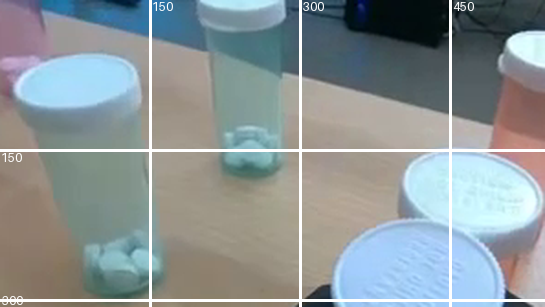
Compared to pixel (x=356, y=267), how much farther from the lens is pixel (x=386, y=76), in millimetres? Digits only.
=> 2325
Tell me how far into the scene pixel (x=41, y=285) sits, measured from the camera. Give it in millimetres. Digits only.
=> 177
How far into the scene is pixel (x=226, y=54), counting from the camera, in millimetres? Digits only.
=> 191
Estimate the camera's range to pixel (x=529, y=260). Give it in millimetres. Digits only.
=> 176
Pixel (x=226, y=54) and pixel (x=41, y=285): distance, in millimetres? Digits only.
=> 87
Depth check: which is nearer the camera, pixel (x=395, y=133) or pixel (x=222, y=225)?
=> pixel (x=222, y=225)
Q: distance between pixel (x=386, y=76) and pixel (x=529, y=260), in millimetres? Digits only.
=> 2299
